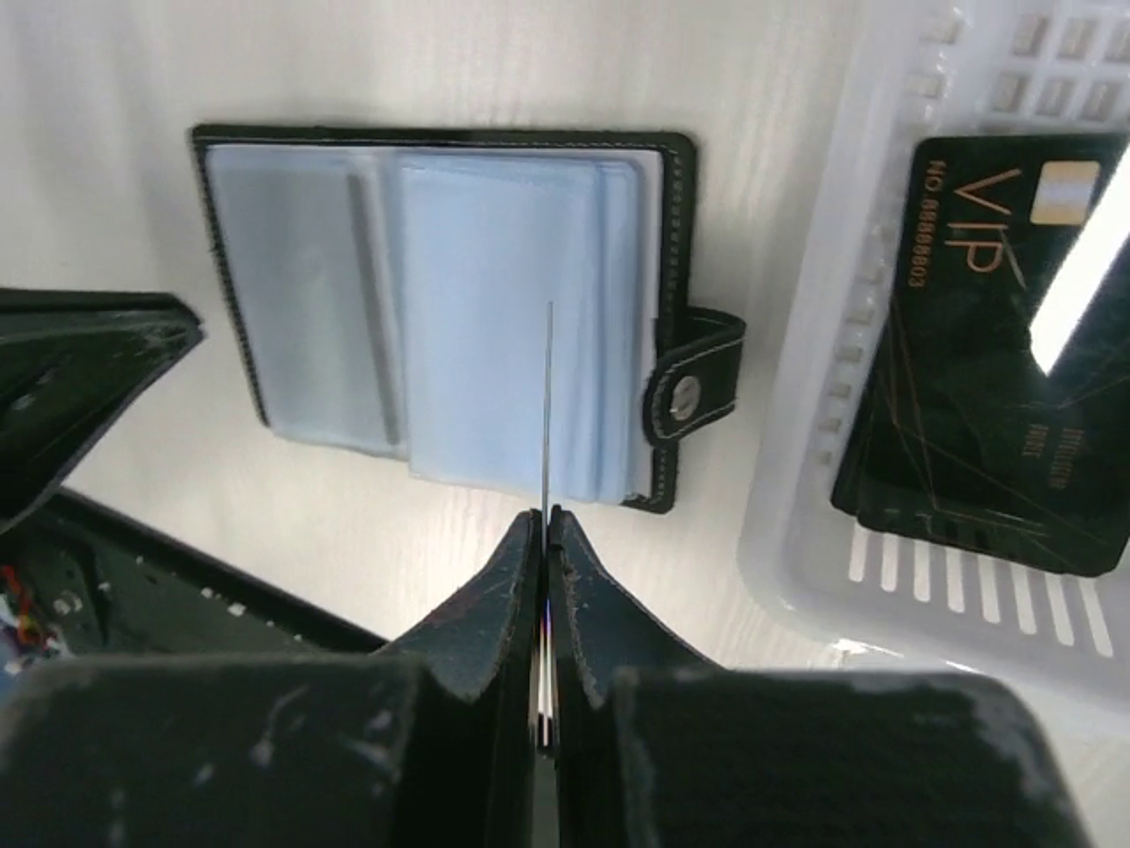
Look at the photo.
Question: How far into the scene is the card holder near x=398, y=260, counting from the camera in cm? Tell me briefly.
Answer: 19.3 cm.

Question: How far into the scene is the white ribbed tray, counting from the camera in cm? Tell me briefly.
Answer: 13.0 cm.

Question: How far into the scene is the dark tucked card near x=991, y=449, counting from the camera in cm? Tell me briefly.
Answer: 15.1 cm.

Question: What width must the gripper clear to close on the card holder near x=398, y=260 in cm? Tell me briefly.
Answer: My estimate is 10.2 cm.

